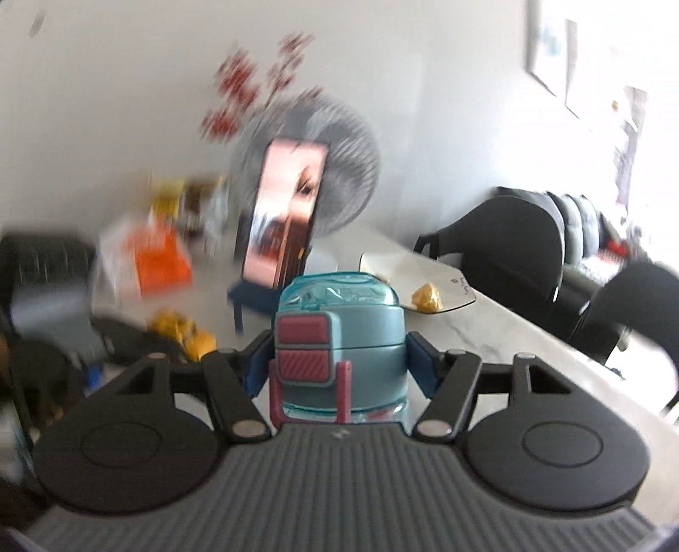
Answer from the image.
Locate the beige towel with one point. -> not in the image
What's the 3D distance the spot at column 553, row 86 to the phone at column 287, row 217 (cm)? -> 186.1
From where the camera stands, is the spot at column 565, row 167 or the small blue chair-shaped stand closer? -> small blue chair-shaped stand
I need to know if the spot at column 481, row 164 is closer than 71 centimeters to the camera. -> no
